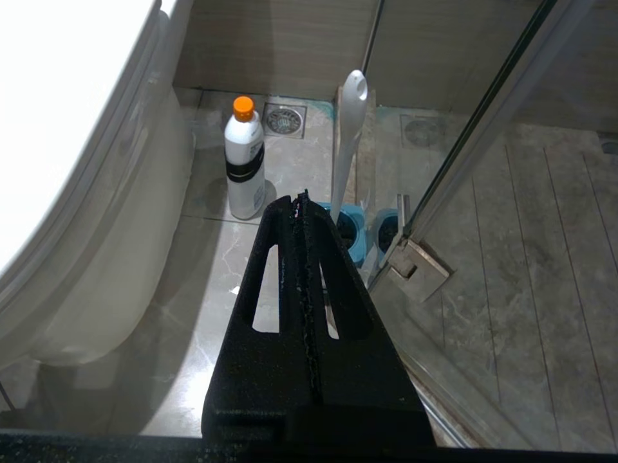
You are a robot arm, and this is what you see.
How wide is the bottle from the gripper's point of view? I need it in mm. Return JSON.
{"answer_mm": 67}
